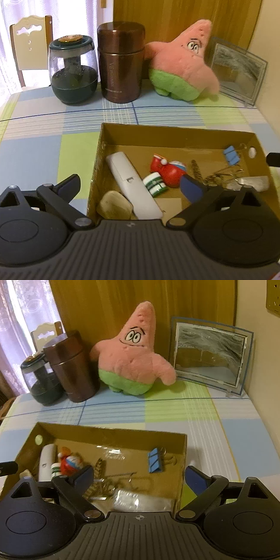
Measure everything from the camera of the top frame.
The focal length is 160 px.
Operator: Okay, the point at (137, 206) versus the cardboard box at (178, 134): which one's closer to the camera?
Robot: the point at (137, 206)
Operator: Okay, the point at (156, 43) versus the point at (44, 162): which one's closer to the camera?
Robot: the point at (44, 162)
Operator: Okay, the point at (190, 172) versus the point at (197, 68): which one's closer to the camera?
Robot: the point at (190, 172)
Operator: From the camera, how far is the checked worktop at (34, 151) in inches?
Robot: 11.3 inches
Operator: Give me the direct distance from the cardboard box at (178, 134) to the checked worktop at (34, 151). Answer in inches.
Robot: 11.7 inches
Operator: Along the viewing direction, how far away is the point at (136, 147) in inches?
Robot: 12.7 inches
